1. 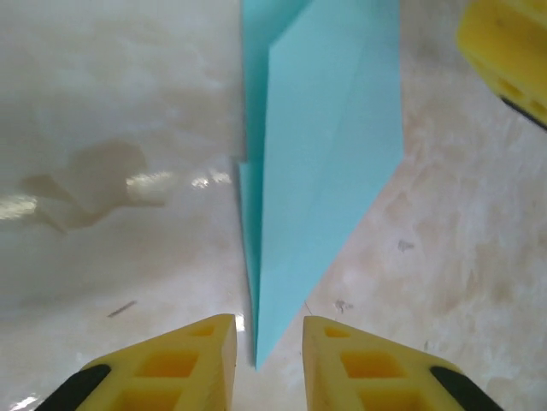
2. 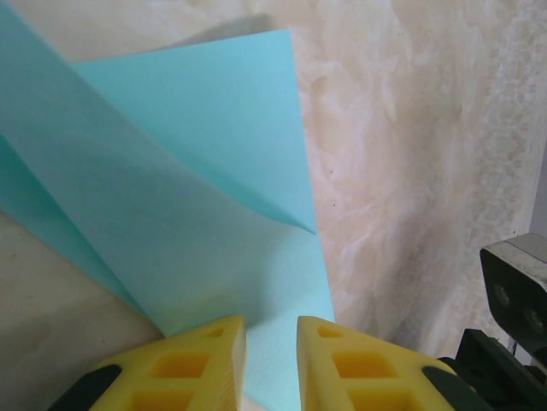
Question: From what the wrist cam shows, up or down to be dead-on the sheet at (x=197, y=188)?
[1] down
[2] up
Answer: [2]

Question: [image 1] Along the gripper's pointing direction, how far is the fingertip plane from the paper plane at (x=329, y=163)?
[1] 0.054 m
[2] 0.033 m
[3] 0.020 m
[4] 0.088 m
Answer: [4]

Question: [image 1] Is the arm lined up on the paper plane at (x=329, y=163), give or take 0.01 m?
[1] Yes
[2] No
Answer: [2]

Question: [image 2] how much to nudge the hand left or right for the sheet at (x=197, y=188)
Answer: left 0.017 m

